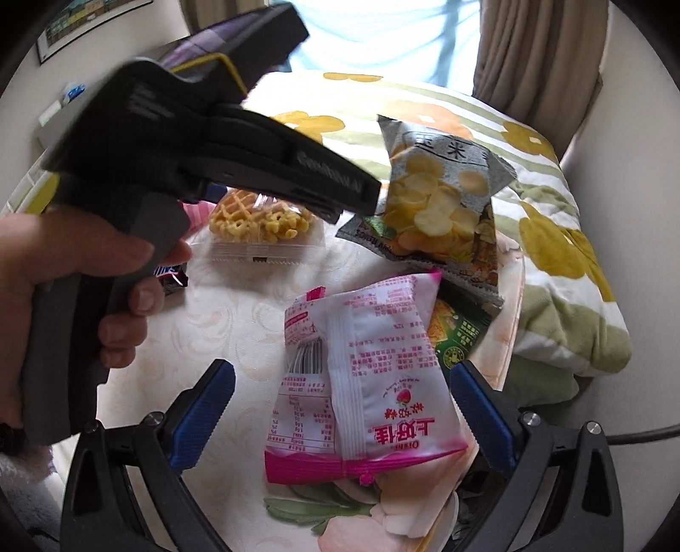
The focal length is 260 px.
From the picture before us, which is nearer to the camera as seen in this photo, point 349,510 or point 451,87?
point 349,510

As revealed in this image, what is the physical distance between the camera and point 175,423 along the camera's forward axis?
65 mm

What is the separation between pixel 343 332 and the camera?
4.53 inches

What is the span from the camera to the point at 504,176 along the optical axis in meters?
0.154

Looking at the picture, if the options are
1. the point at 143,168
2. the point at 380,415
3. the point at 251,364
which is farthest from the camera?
the point at 251,364

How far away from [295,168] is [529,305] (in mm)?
372

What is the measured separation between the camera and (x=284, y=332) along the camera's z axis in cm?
13.9

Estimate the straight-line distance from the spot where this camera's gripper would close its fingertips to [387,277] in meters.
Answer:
0.070

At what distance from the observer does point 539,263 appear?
332 mm

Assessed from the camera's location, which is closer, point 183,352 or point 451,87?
point 183,352

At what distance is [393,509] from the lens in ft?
0.337

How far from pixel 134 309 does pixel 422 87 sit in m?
1.095

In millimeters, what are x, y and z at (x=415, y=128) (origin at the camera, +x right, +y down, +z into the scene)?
(51, -110, 146)

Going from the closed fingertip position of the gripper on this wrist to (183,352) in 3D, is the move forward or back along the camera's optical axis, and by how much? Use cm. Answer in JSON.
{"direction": "forward", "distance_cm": 2.2}

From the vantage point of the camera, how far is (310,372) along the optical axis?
118 millimetres

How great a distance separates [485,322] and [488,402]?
0.279ft

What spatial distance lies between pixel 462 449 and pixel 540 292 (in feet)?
1.059

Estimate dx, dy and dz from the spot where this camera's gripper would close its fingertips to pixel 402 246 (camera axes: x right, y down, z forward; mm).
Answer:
(35, -62, 18)

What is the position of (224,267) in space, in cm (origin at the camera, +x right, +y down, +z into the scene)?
(-8.7, -1.7, 18.2)

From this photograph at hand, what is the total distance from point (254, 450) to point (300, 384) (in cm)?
5.5

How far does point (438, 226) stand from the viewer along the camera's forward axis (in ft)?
0.454

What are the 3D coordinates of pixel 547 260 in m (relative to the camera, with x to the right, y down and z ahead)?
(0.344, -0.050, 0.329)

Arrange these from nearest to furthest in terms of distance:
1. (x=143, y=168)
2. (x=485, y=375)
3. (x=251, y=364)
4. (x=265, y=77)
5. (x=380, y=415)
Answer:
(x=143, y=168) → (x=380, y=415) → (x=485, y=375) → (x=251, y=364) → (x=265, y=77)

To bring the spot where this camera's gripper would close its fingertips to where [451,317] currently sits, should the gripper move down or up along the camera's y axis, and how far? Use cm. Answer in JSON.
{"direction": "up", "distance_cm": 2.0}

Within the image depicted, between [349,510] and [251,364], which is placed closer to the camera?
[349,510]

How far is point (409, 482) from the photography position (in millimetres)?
109

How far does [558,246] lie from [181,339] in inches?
21.10
